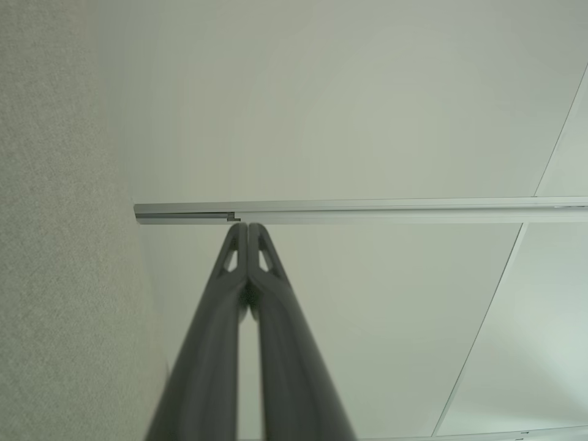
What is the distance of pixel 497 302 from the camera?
951 mm

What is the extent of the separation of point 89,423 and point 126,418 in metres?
0.085

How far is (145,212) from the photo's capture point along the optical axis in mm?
724

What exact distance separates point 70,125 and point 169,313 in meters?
0.762

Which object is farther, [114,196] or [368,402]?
[368,402]

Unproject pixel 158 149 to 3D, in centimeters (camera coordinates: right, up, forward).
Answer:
(-31.0, 16.4, 65.8)

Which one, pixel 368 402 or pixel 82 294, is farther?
pixel 368 402

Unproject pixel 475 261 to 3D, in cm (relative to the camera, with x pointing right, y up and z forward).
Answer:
(49.4, -11.3, 89.2)

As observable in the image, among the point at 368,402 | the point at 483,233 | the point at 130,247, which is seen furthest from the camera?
the point at 368,402

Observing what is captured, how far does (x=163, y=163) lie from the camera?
67.5cm

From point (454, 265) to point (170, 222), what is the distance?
780 mm

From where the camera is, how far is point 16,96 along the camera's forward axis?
7.18 inches

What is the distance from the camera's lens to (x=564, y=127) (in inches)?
29.10

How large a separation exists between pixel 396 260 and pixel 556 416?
0.995 metres

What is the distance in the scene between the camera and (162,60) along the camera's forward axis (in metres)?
0.577

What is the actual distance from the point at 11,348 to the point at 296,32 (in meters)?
0.647

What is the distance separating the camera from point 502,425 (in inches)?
48.10

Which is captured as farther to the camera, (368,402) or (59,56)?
(368,402)

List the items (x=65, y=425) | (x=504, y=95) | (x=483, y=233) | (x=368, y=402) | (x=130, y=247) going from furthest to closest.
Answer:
(x=368, y=402)
(x=483, y=233)
(x=504, y=95)
(x=130, y=247)
(x=65, y=425)

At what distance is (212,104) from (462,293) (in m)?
0.852

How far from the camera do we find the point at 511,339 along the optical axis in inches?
40.36

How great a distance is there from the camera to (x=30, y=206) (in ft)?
0.637

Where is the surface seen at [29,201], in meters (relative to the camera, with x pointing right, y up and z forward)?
(-0.190, 0.014, 0.193)
